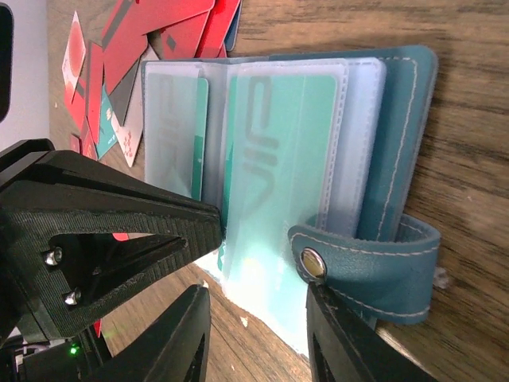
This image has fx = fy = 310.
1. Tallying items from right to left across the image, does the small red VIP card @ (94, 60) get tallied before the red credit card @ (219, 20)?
no
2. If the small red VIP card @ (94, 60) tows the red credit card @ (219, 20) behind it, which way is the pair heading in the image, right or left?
left
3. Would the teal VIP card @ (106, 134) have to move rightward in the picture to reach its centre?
yes
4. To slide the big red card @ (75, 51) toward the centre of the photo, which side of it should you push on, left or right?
left
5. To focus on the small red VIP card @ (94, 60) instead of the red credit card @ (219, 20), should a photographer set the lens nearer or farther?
farther
